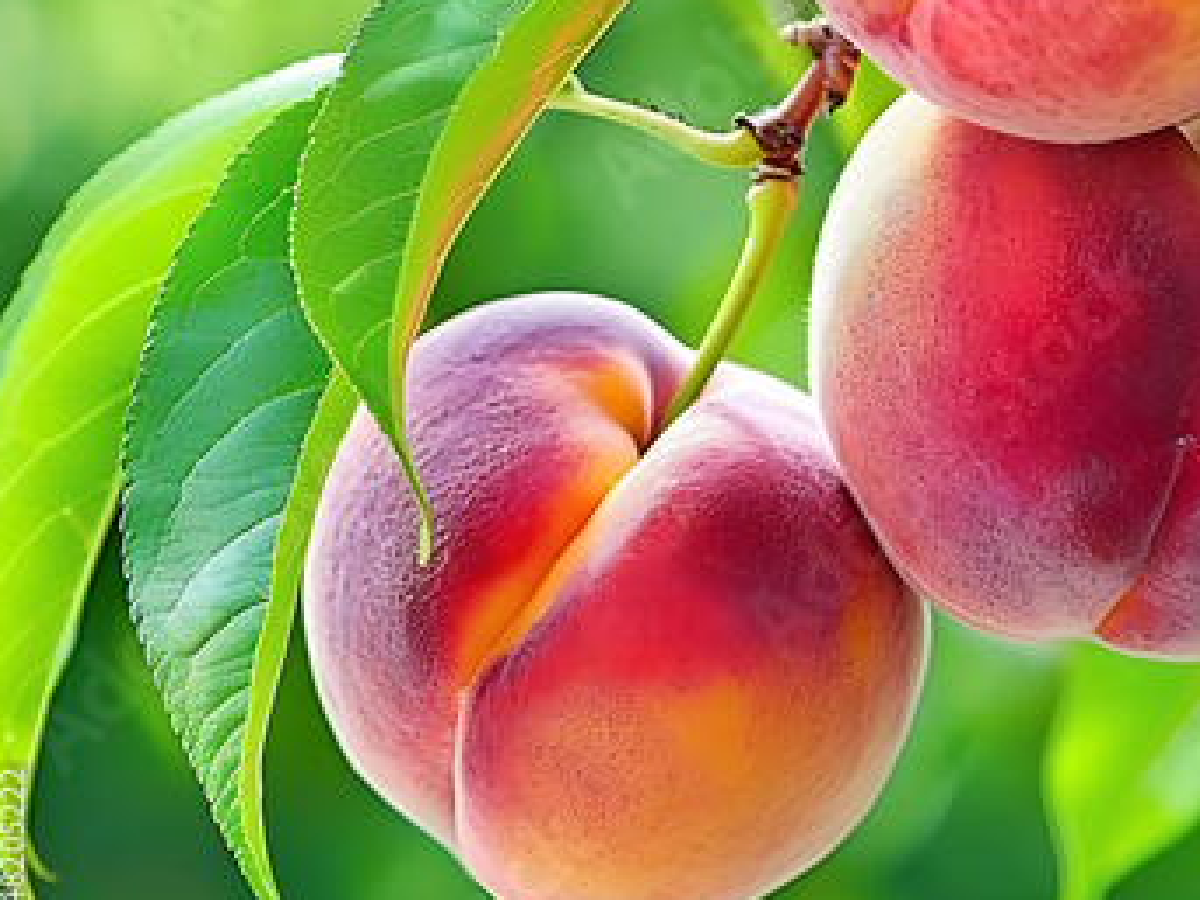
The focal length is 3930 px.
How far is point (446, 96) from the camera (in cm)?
40.5
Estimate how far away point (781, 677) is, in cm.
44.9
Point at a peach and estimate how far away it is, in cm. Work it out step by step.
Location: (606, 625)
Edge pixels: (411, 358), (795, 870)
Size in pixels = sqrt((795 - 411)^2 + (870 - 358)^2) = 640 px
Physical size: about 7.4 cm
Distance = focal length * physical size / size in pixels = 3930 * 7.4 / 640 = 45.4 cm
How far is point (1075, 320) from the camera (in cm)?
41.5
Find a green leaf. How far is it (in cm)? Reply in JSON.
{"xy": [229, 478], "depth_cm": 44.2}
